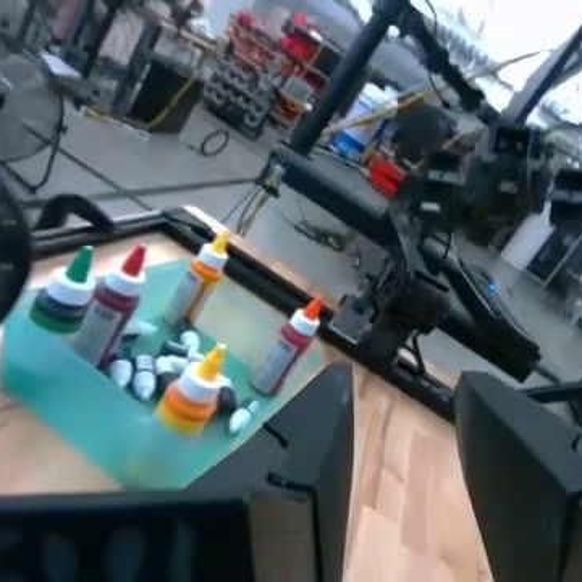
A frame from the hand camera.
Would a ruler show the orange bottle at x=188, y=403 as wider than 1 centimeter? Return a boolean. True
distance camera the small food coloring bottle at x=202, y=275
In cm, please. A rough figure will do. 55 centimeters
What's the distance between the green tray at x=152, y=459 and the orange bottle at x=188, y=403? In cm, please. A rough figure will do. 5 centimeters
